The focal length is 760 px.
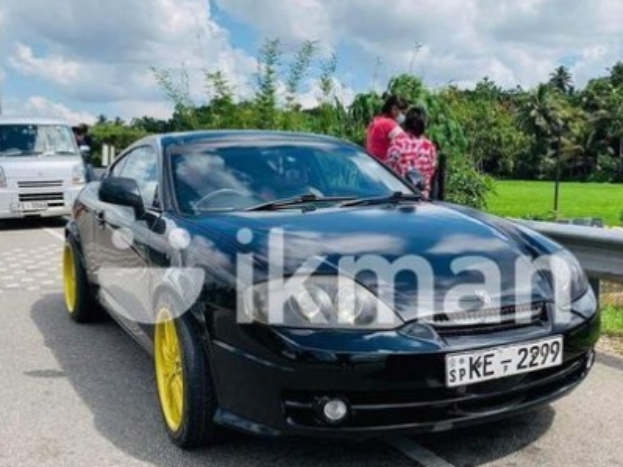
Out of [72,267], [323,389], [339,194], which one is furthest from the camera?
[72,267]

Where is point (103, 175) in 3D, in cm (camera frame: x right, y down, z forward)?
(-154, -43, 577)

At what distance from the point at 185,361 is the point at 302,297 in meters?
0.69

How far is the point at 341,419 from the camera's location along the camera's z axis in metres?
2.88

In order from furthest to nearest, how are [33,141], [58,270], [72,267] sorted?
[33,141], [58,270], [72,267]

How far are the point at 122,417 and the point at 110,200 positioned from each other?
1.22 m

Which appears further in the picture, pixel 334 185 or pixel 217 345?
pixel 334 185

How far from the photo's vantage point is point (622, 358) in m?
4.94

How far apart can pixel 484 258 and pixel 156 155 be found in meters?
2.14

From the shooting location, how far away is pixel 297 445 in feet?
11.5

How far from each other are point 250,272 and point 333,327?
459mm

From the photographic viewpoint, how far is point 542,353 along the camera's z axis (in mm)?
3070

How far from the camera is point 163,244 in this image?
12.6 feet

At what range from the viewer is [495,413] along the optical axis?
9.90ft

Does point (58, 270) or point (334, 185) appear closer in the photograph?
point (334, 185)

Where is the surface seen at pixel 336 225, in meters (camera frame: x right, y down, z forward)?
(0.12, -0.04, 3.66)

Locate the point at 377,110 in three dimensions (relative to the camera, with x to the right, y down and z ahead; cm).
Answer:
(103, -193, 1207)

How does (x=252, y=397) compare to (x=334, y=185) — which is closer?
(x=252, y=397)

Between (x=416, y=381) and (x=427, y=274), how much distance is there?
0.51m

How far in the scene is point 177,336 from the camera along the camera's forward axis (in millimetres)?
3503

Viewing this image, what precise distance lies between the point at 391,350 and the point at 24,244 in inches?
367

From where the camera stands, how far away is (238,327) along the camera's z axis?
3.05 meters

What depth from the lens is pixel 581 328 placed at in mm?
3280
